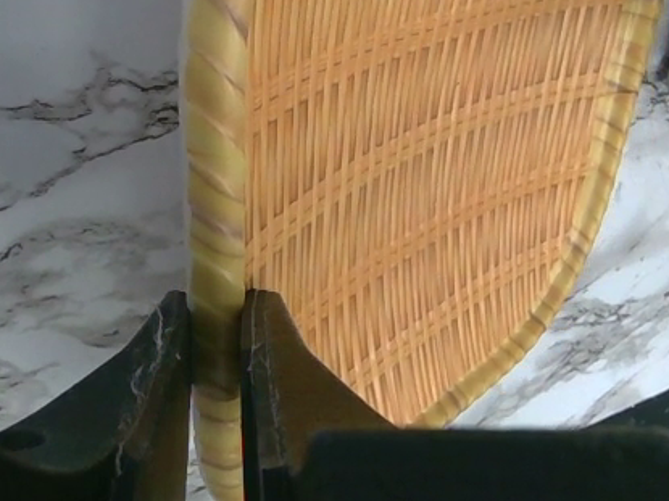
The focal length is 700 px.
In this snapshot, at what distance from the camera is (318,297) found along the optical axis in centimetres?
18.8

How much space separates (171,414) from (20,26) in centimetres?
11.1

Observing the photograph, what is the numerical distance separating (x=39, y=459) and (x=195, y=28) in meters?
0.072

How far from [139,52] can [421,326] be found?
12.2 centimetres

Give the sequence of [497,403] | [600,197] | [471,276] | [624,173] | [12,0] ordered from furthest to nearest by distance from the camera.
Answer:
[497,403] > [624,173] > [600,197] > [471,276] > [12,0]

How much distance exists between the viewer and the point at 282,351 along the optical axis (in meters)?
0.106

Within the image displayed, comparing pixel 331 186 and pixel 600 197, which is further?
pixel 600 197

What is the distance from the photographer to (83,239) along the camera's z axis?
0.192 m

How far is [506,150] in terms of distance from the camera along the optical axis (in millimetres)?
230

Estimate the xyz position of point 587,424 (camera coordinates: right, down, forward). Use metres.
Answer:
(0.131, 0.091, 0.385)

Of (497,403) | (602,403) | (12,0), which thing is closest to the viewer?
(12,0)

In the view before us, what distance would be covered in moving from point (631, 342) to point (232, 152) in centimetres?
30.4

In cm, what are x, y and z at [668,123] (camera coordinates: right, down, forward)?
(13.5, -5.2, 29.8)

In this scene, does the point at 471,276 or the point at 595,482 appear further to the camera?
the point at 471,276

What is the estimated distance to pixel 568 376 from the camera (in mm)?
353

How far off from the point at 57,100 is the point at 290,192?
0.213 feet

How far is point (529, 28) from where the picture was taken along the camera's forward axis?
0.214 metres

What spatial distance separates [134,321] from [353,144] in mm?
90

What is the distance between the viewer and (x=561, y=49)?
22.8cm

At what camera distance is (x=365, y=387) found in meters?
0.215

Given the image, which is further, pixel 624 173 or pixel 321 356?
pixel 624 173

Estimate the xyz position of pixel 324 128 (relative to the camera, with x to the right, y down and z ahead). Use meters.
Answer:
(-0.003, -0.030, 0.171)

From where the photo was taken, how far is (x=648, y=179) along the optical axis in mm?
310
